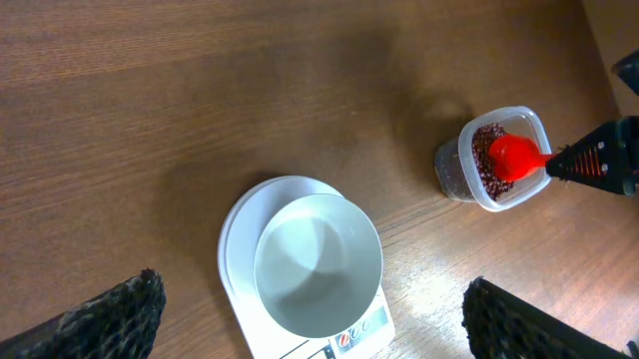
Keeping the gripper fixed, which way in the image must the container seen at (x=462, y=187) be moved to line up with it: left or right?
1. left 2. right
Answer:
1
Is the gripper located right or left of the red scoop seen at (x=513, y=153) in the camera view?
1. right 2. left
Answer:
2
Which way must the scale seen at (x=274, y=343) move to reach the container seen at (x=462, y=187), left or right?
1. right 2. left
Answer:
1
